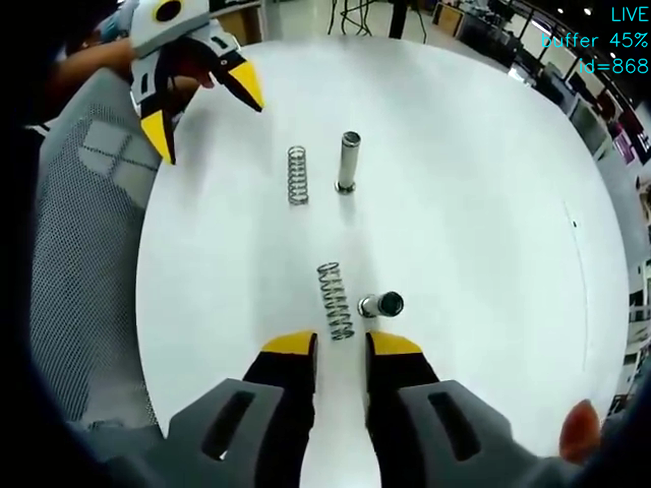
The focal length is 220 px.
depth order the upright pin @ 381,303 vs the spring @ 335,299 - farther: the spring
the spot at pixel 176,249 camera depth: 0.152 m
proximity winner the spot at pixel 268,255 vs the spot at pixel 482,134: the spot at pixel 268,255
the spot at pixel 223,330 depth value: 0.133 m
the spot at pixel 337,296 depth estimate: 0.143 m
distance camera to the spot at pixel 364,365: 0.129 m
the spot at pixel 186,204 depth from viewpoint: 0.166 m
